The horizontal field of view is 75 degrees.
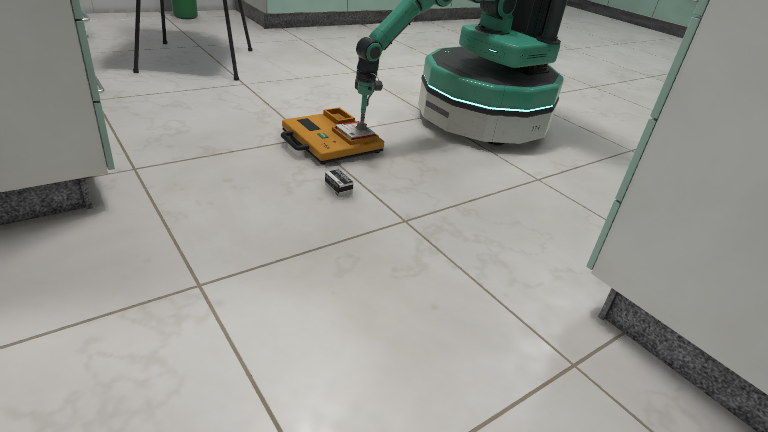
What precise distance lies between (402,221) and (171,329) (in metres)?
0.68

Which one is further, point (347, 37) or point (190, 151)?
point (347, 37)

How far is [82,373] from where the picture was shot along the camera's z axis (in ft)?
3.00

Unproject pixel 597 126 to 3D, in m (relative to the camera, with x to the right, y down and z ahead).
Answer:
(0.968, -0.406, 2.269)

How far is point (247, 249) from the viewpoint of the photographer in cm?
126.5

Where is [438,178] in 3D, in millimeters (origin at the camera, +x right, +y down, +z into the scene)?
(184, -127, 1691)

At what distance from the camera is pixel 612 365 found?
1072 millimetres

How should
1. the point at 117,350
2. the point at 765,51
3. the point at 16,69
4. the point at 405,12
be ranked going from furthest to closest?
the point at 405,12, the point at 16,69, the point at 117,350, the point at 765,51

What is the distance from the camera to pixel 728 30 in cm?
83.0

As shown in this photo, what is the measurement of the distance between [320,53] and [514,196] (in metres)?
1.58

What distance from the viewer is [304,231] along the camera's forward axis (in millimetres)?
1356

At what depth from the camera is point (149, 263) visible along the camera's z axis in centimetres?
118.2

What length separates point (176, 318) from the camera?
1.05 metres

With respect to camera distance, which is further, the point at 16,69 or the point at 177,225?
the point at 177,225

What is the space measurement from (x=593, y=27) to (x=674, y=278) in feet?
12.60

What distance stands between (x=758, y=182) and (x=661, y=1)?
4.21 m

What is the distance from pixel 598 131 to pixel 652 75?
4.147ft

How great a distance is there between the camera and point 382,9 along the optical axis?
3370mm

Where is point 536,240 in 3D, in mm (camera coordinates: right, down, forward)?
(439, 71, 1441)

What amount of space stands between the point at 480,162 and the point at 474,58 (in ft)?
1.69

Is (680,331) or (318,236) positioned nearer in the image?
(680,331)

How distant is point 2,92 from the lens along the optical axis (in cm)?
108.8

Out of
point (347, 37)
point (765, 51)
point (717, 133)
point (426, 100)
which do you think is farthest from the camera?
point (347, 37)
